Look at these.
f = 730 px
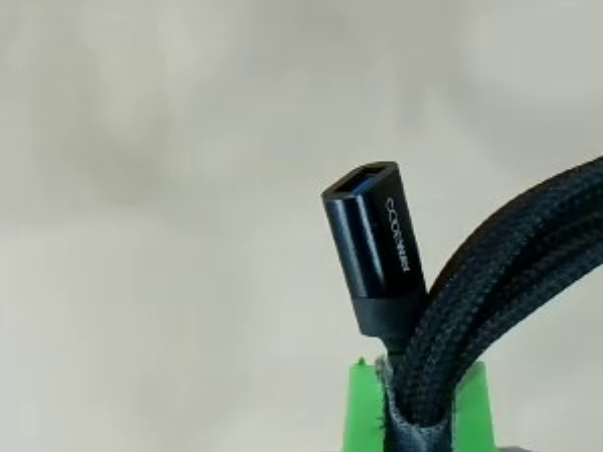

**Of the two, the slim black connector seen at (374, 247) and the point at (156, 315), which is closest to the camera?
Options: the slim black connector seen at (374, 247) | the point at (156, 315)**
the slim black connector seen at (374, 247)

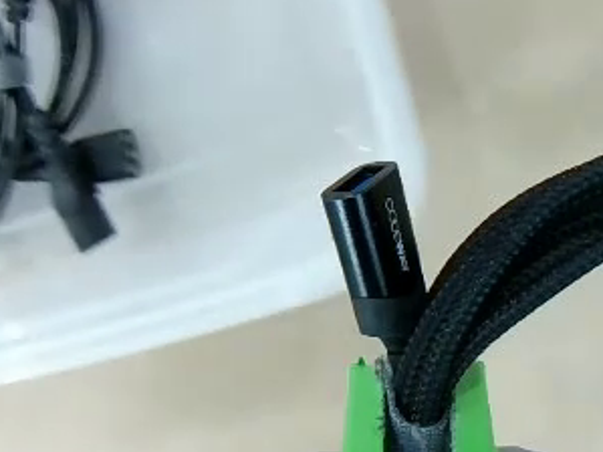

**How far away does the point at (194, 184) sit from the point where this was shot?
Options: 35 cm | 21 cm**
35 cm

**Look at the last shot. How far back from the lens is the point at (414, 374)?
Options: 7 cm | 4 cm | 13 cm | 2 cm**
13 cm

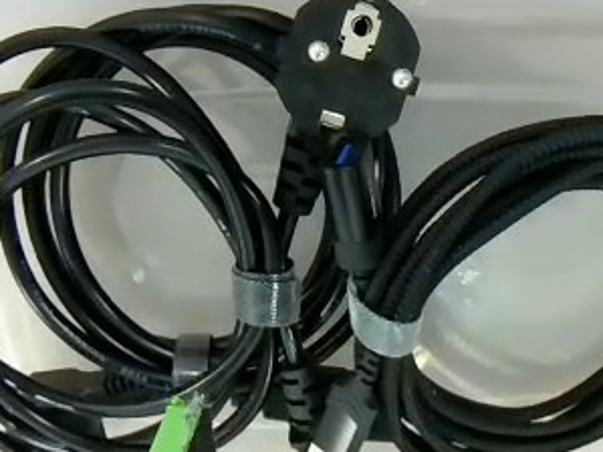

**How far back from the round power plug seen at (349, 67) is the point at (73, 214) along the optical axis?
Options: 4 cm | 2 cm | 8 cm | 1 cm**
8 cm

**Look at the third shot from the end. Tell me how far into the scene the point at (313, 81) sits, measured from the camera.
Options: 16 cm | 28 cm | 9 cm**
28 cm

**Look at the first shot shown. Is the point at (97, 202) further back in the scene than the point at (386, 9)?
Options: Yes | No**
Yes

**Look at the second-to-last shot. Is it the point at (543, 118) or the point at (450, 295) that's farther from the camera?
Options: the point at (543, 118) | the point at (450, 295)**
the point at (543, 118)

